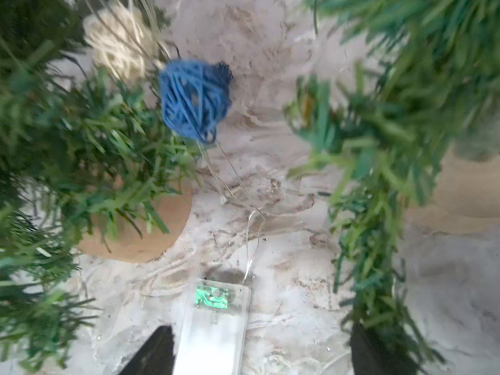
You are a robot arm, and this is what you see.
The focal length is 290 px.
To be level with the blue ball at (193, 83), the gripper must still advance 5.5 centimeters.
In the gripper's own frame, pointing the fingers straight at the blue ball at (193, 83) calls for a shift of 2.9 centimeters to the left and 6.9 centimeters up.
